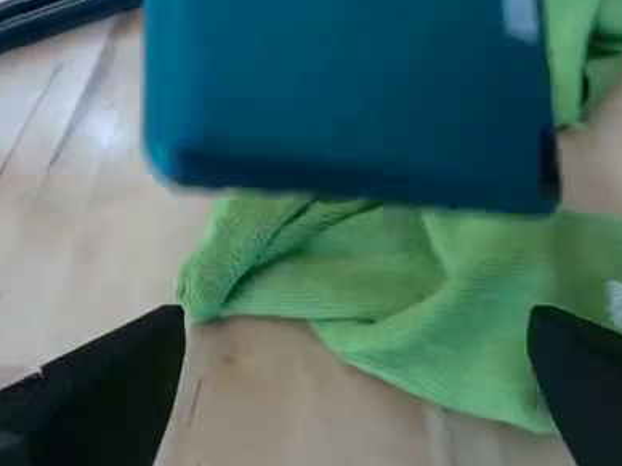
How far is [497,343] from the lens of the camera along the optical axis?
0.568ft

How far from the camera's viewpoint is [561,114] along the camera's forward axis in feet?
0.75

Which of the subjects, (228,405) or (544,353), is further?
(228,405)

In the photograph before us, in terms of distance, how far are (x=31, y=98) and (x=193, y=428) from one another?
1.155ft

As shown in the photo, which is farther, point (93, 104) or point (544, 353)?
point (93, 104)

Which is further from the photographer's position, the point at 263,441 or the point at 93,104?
the point at 93,104

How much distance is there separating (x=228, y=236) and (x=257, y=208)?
0.02 meters

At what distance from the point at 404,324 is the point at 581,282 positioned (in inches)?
2.41

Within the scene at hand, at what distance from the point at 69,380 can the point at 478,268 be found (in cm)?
14.4

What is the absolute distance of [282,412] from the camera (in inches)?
7.73

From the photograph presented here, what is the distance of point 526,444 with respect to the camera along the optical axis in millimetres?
164

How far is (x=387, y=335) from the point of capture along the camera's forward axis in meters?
0.18

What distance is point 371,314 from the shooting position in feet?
0.64

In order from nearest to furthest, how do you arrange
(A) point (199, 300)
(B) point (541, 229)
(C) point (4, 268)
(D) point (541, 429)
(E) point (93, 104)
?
(D) point (541, 429) → (B) point (541, 229) → (A) point (199, 300) → (C) point (4, 268) → (E) point (93, 104)

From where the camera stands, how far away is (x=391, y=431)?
0.18 metres

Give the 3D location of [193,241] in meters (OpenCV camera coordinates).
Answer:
(-0.061, 0.004, 0.269)

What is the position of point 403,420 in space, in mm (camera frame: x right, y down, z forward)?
(32, 66, 181)

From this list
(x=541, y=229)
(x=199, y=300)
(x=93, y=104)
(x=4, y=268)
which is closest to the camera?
(x=541, y=229)

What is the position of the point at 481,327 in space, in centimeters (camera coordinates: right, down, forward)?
(5.8, 3.2, 17.7)

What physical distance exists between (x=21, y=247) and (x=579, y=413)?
0.31m

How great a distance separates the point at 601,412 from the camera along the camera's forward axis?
0.274 ft

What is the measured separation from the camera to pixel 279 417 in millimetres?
195

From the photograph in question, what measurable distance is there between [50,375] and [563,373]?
8.5 cm
